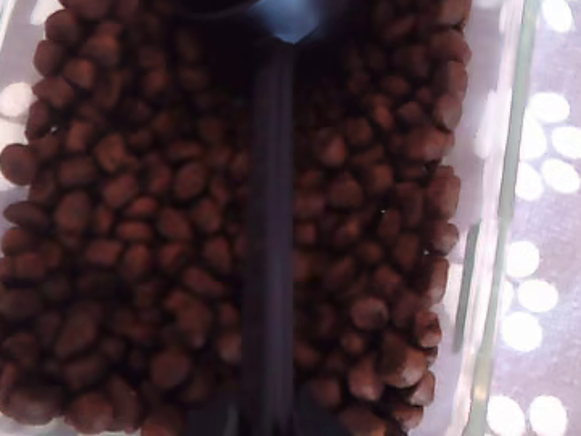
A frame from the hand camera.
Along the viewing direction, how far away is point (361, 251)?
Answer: around 16.3 centimetres
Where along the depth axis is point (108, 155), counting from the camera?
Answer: around 16.4 centimetres
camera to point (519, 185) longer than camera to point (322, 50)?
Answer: yep
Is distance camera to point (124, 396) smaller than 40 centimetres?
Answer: yep
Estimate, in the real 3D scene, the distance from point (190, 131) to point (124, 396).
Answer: around 6.4 centimetres
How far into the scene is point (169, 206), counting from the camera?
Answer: around 16.8 centimetres
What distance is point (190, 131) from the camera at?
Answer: around 17.4 centimetres
